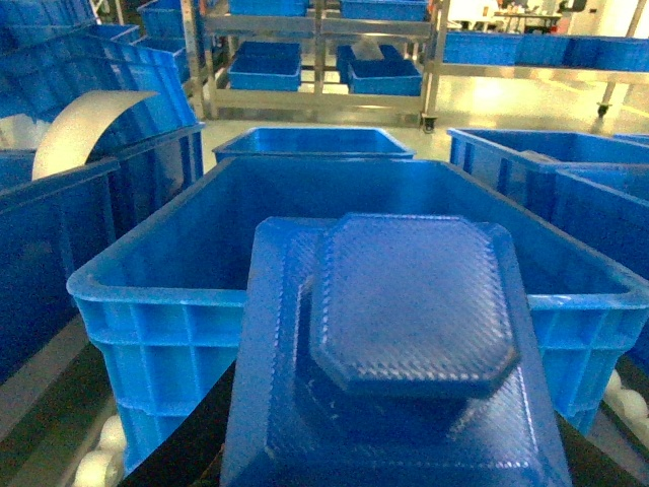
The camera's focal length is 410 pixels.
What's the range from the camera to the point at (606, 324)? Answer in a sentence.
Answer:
I'd say 21.8 cm.
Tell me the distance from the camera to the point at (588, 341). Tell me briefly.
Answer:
Roughly 22.0 cm from the viewpoint.
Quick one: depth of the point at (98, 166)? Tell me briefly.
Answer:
50.2 cm.
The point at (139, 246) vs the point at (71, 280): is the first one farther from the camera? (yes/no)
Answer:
Yes.
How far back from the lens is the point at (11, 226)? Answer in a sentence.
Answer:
It's about 37.1 cm away.
